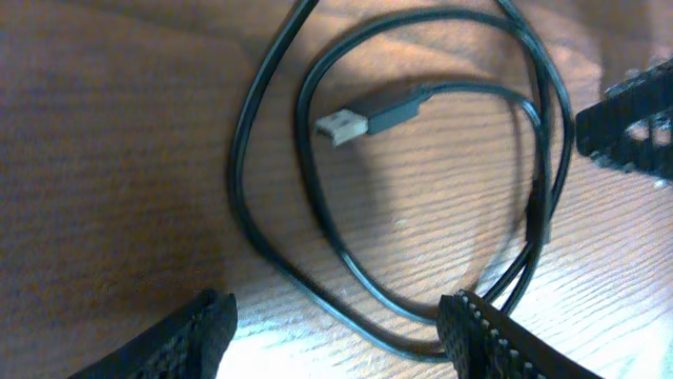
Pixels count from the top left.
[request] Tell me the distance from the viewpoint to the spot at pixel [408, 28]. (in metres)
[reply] 0.126m
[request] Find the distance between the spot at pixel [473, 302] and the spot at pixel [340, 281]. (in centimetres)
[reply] 4.7cm
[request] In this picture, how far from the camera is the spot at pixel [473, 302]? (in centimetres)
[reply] 8.5cm
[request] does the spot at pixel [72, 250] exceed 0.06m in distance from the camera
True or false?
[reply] True
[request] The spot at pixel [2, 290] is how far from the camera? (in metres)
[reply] 0.077m
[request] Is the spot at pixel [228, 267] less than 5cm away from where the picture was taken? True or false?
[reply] False
